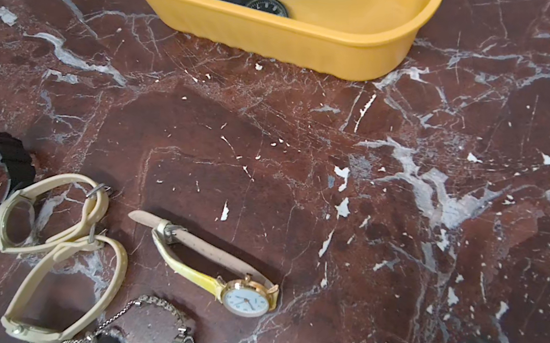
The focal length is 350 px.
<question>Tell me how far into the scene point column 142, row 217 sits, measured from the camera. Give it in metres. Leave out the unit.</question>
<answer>0.25</answer>
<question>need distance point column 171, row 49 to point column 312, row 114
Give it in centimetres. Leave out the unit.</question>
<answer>14</answer>
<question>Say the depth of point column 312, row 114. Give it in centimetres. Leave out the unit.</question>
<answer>27</answer>
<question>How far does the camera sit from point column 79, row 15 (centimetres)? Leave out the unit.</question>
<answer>33</answer>
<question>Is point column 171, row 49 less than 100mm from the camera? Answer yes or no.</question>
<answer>No.</answer>
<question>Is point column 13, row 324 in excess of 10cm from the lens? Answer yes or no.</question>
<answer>Yes.</answer>
